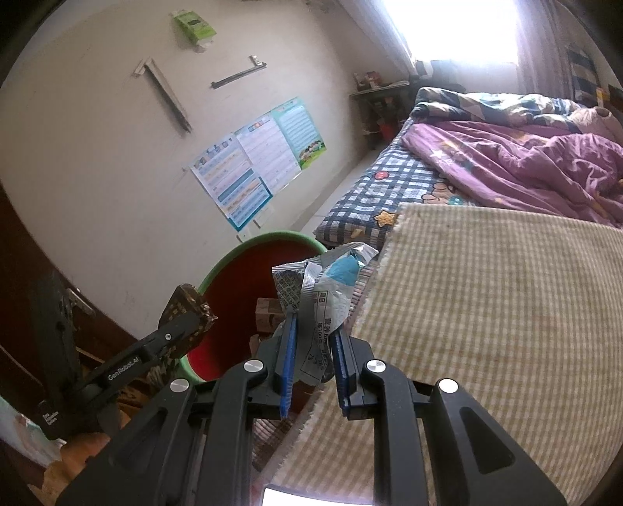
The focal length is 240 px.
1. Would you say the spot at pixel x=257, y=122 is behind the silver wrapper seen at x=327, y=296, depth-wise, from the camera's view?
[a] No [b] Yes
b
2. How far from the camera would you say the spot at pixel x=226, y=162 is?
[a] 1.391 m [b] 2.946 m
a
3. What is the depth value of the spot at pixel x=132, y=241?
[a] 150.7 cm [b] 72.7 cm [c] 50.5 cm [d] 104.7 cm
d
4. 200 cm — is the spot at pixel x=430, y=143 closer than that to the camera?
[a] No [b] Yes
b
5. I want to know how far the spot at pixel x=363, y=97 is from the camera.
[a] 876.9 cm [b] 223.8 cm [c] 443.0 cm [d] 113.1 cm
b
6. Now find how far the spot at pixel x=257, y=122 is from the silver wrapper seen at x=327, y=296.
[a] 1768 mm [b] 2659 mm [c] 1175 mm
a
